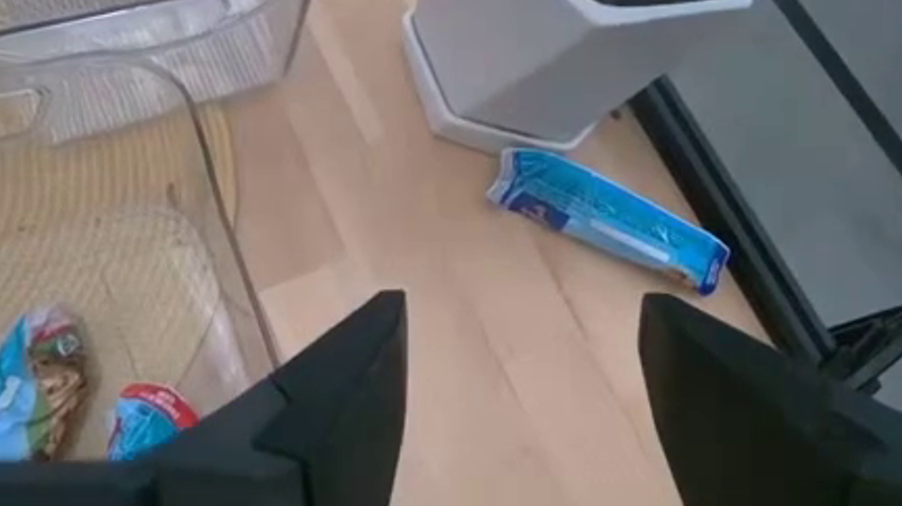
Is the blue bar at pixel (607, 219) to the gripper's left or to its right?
Easy: right.
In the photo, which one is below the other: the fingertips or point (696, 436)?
Point (696, 436) appears below the fingertips in the photo.
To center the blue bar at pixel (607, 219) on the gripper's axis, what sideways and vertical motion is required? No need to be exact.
The gripper should go 7 centimetres right and 7 centimetres down.
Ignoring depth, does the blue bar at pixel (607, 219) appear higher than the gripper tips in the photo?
Yes.
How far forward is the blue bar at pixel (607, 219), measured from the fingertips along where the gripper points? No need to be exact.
Looks like 23 centimetres.
